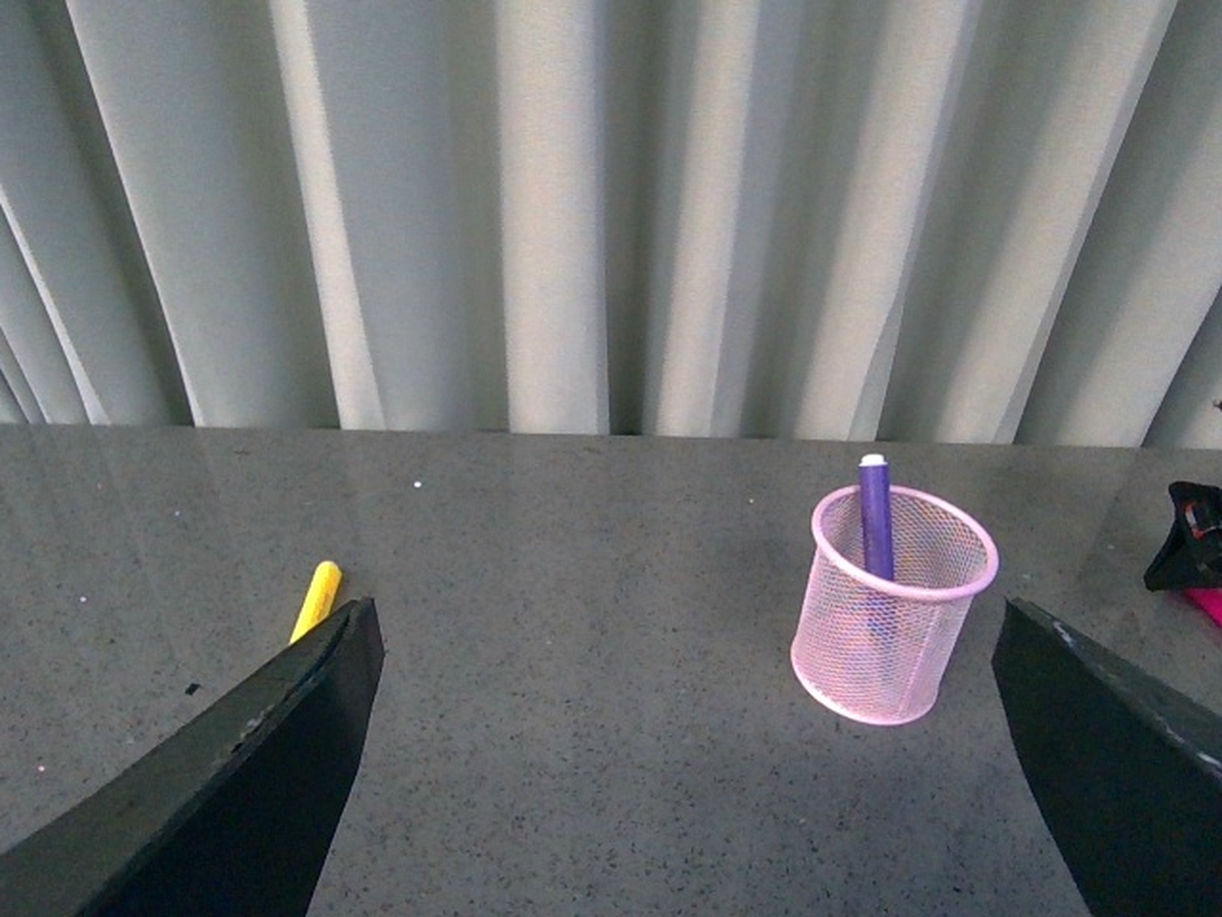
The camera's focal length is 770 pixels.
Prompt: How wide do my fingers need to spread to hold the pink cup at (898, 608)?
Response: 7.6 centimeters

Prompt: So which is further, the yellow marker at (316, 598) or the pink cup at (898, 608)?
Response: the yellow marker

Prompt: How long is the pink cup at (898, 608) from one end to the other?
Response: 12.5 centimeters

